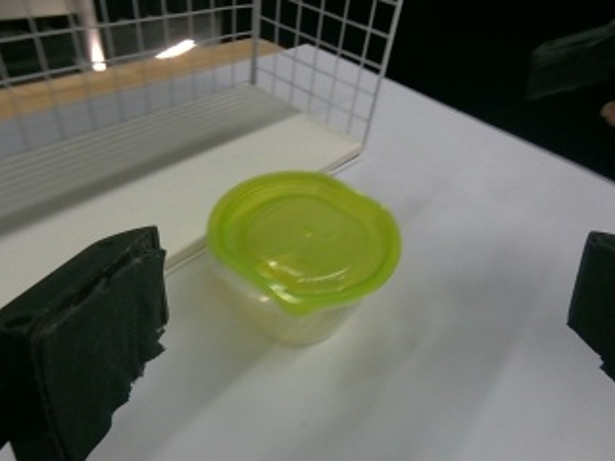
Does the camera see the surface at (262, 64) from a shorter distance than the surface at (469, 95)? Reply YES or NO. YES
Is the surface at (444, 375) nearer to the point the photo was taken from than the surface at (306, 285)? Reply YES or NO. NO
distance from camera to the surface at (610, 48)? 7.2 in
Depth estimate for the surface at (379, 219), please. 9.8 in
